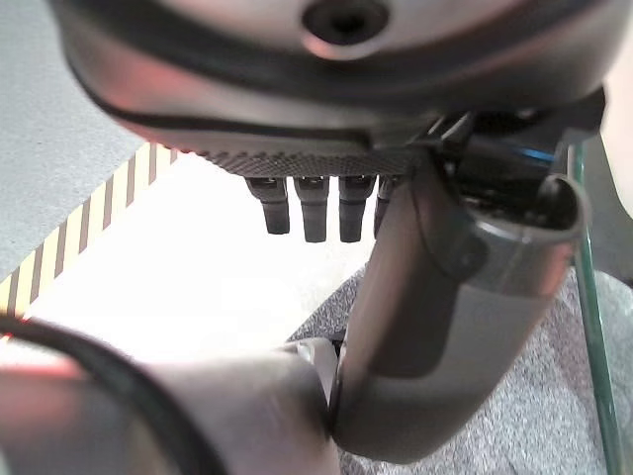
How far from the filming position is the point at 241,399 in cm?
8.3

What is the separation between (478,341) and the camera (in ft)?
0.233

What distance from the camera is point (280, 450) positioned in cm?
8.0

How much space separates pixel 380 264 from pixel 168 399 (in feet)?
0.202

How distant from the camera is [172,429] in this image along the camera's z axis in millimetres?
65

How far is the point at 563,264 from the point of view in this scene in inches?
2.44

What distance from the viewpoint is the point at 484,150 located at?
6.2 centimetres

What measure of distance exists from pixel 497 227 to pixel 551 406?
2.036 feet

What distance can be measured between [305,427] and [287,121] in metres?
0.086

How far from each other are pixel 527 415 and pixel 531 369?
74mm

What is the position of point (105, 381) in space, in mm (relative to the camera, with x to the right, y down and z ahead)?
(-47, 27, 62)

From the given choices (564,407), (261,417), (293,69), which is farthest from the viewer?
(564,407)

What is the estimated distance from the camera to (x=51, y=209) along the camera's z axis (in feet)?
2.089

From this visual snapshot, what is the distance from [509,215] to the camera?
68mm

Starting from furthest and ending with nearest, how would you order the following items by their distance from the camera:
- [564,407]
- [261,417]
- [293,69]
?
[564,407] → [261,417] → [293,69]

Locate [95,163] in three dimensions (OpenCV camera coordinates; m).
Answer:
(-0.516, -0.192, 0.658)

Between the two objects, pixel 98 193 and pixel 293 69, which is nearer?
pixel 293 69

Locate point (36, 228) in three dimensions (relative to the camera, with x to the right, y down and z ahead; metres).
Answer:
(-0.622, -0.049, 0.630)

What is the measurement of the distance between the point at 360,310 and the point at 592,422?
0.662 meters

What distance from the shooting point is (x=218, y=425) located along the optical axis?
0.240 feet

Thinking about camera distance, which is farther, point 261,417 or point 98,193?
point 98,193

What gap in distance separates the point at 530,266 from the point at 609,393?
26.44 inches

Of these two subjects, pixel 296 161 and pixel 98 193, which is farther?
pixel 98 193
